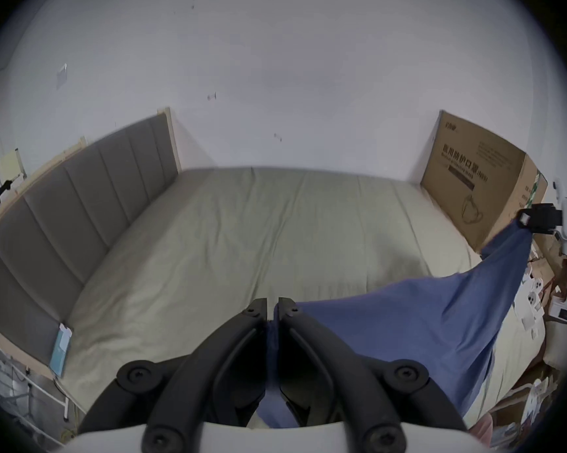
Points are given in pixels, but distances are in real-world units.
dist the spot at (378, 98) to the spot at (404, 95)	16.3 centimetres
the spot at (178, 241) distance to camera	52.7 centimetres
which farther the spot at (404, 95) or the spot at (257, 333)	the spot at (404, 95)
